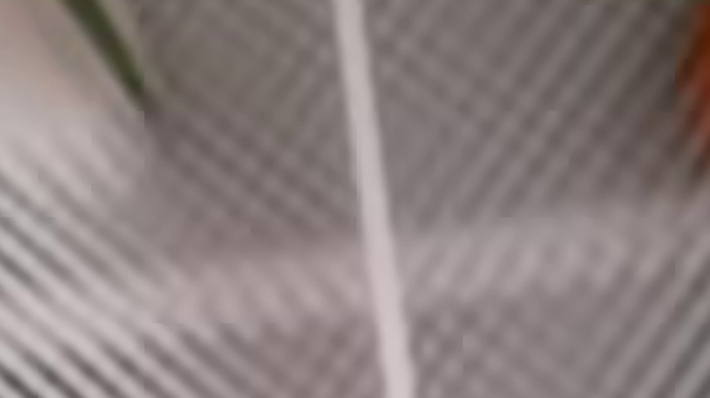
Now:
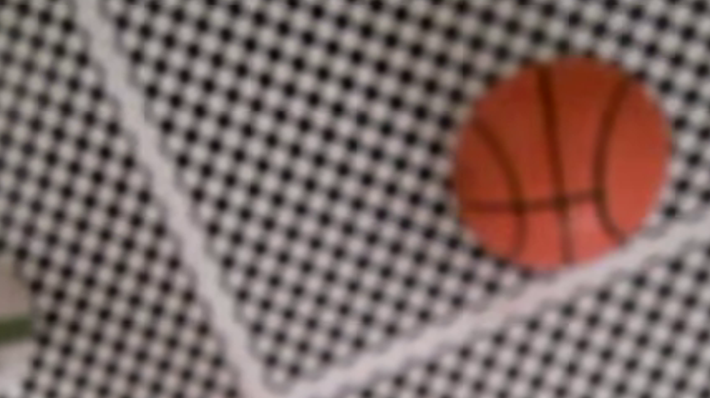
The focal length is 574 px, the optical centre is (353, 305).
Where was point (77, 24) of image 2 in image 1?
out of view
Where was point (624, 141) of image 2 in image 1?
out of view
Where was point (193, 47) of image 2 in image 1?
out of view
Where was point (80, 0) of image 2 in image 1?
out of view
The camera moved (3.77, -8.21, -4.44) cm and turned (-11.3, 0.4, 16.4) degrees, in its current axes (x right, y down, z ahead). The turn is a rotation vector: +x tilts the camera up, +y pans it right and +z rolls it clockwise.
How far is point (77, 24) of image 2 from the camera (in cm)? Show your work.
Match in image 1: out of view, so can't triangulate
Depth by eye ~ 21.4 cm
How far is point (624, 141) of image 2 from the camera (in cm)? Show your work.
Match in image 1: out of view, so can't triangulate
Depth by eye ~ 15.0 cm
